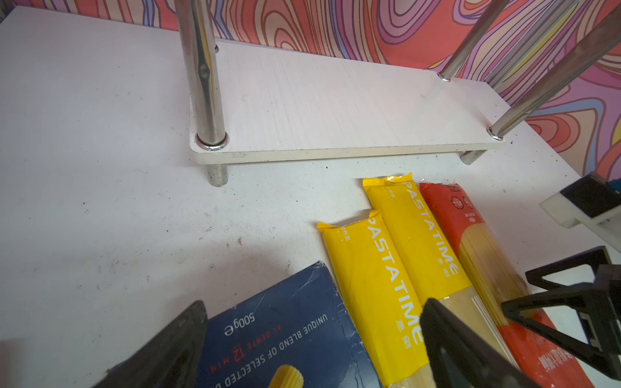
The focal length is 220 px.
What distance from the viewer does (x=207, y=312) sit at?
7.77 inches

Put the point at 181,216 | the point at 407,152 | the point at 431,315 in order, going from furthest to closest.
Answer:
1. the point at 407,152
2. the point at 181,216
3. the point at 431,315

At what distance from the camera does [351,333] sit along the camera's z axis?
0.153 metres

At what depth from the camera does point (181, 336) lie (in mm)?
78

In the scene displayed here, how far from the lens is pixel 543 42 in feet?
2.060

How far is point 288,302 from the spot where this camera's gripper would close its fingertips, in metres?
0.063

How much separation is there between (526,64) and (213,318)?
100.1 centimetres

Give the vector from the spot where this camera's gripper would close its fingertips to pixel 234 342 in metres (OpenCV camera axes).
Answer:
(-0.047, 0.037, 0.039)

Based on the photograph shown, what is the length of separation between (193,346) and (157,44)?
47.4 cm

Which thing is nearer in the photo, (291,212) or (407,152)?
(291,212)

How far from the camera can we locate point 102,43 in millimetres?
344

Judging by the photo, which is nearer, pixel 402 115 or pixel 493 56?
pixel 402 115

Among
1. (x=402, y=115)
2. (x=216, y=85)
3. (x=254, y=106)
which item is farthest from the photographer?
(x=402, y=115)

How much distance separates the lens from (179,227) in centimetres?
23.0

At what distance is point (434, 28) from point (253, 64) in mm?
540

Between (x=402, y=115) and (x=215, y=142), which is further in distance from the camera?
(x=402, y=115)

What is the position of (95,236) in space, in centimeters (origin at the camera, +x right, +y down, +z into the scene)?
(-20.6, 4.1, 20.6)

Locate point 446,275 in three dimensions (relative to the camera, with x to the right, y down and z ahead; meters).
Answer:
(0.155, 0.093, 0.253)

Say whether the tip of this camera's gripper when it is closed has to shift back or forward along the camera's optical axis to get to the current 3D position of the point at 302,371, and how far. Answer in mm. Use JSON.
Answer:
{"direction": "forward", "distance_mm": 41}

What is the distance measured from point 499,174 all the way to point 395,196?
0.305 metres

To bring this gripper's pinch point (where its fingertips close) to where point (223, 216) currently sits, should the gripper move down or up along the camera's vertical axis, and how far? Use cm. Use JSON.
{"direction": "up", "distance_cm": 2.3}

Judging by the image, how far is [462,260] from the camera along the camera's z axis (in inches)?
11.13

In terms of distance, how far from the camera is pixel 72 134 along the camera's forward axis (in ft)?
0.827

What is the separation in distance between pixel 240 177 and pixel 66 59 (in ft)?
1.001

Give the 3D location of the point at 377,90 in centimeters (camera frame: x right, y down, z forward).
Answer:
(10.7, -15.3, 35.9)

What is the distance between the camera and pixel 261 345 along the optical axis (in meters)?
0.136

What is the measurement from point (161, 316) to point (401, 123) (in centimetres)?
35.4
